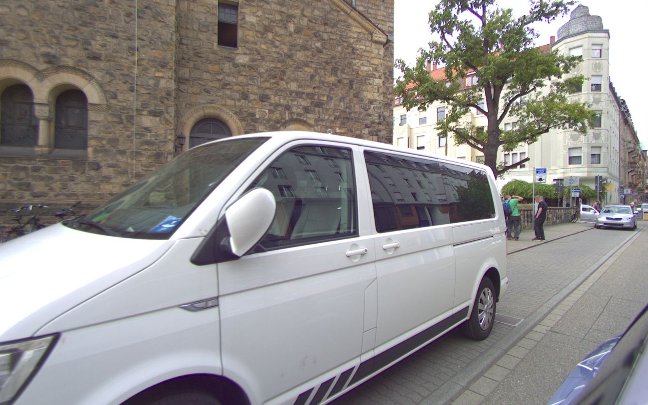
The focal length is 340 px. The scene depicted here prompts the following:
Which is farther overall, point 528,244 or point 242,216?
point 528,244

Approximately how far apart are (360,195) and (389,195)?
0.33 meters

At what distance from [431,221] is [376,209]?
0.69m

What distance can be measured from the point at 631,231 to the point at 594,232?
2271mm

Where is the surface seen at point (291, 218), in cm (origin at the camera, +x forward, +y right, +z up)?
(278, -23, -16)

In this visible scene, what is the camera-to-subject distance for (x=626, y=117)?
52027mm

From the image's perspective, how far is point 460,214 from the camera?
10.6 ft

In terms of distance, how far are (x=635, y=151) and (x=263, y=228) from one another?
84.1 metres

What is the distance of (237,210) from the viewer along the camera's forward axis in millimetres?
3300

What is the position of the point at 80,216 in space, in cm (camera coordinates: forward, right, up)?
(185, -132, -9)

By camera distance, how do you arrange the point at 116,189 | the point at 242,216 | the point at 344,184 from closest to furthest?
the point at 344,184, the point at 116,189, the point at 242,216

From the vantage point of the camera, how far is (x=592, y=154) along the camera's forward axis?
112ft

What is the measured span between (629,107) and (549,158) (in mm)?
32155

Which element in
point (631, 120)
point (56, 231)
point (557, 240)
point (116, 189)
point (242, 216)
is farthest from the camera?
point (631, 120)

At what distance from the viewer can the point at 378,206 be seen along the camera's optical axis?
223 centimetres

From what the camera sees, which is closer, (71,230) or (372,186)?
(71,230)

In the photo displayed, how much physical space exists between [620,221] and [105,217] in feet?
83.4

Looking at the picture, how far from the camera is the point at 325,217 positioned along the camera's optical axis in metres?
2.51

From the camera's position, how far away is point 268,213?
10.2 ft

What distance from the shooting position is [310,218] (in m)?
2.60

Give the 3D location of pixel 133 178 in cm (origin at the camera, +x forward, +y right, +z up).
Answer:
(248, -138, 14)

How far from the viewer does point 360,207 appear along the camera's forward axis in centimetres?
224

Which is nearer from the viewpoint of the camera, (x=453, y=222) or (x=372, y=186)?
(x=372, y=186)
